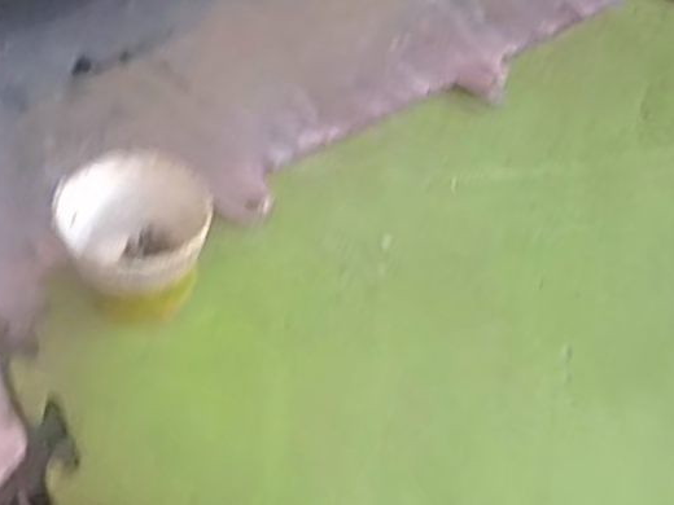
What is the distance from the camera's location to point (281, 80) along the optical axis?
0.725 metres

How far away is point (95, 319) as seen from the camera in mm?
566

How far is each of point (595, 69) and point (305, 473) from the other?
1.536 ft

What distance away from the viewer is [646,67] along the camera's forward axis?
78.5cm

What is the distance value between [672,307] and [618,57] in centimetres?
25.8

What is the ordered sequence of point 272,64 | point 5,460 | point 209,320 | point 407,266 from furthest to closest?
1. point 272,64
2. point 407,266
3. point 209,320
4. point 5,460

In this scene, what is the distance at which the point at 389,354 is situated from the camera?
0.614 m

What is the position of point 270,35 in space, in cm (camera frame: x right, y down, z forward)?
(-5.9, -19.3, 75.5)

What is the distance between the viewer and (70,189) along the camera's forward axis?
1.802 feet

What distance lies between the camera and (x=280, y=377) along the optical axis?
1.911 ft

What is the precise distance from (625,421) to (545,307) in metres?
0.105

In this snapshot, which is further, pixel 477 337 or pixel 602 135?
pixel 602 135

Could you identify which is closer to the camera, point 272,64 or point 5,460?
point 5,460

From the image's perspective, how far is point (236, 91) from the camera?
71.1cm

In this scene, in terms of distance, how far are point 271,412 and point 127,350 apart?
0.103m

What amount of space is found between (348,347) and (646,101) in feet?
1.255

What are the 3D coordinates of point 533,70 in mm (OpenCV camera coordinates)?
(180, -167, 766)

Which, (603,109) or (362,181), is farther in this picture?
(603,109)

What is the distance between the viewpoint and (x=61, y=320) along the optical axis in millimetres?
569

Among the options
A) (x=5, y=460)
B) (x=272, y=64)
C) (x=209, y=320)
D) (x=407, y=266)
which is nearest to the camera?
(x=5, y=460)

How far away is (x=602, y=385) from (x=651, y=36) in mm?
370

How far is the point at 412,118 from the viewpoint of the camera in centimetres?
71.8

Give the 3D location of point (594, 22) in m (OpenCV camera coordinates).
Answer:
(0.247, -0.221, 0.798)
